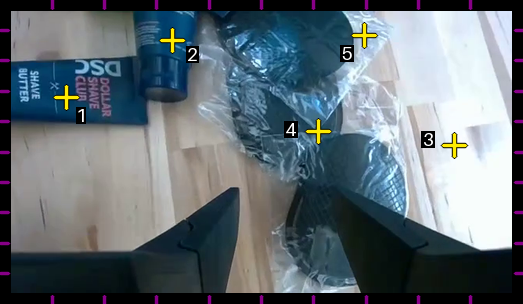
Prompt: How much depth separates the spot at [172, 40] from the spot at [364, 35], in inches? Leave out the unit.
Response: 2.1

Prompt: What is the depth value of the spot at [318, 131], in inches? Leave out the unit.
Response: 6.1

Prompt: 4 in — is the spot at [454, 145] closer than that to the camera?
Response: no

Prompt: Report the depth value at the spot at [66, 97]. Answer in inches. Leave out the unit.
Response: 5.4

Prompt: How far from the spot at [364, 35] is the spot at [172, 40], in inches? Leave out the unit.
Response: 5.5

